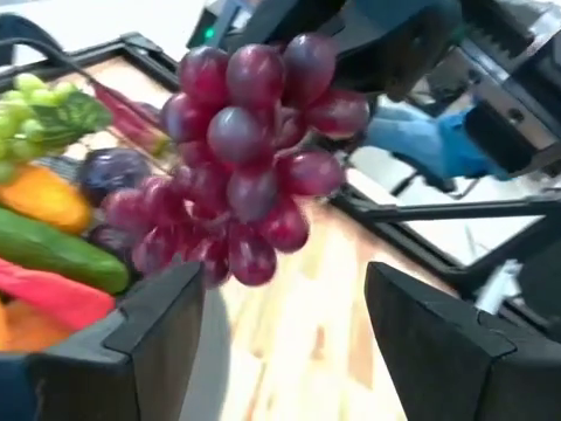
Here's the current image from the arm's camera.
* **distance camera to pixel (371, 187):** 72.5 centimetres
* **estimated depth of pixel (361, 88):** 16.8 centimetres
* **closest between pixel (466, 363) and pixel (397, 294):** Pixel (466, 363)
* **pixel (413, 25) compared to pixel (560, 250), nearer:** Pixel (413, 25)
* **pixel (164, 53) range from camera:** 66.2 centimetres
